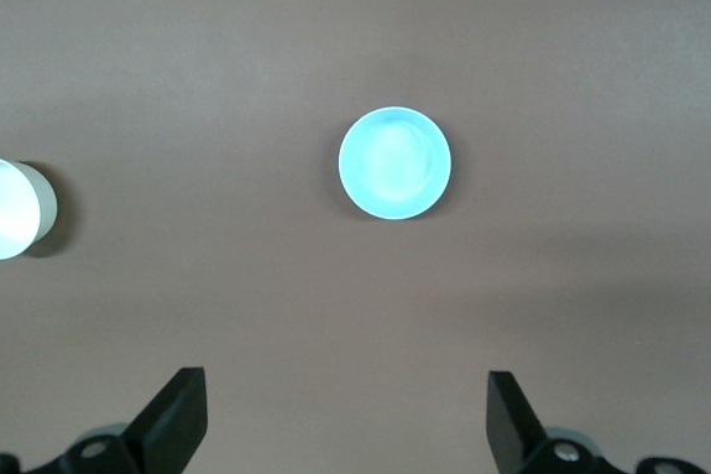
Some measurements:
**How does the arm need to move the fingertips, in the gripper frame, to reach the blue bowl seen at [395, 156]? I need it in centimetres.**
2.9 right; 7.3 up; 39.7 forward

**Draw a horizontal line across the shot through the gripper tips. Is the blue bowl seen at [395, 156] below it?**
no

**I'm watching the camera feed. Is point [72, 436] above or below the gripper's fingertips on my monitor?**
below

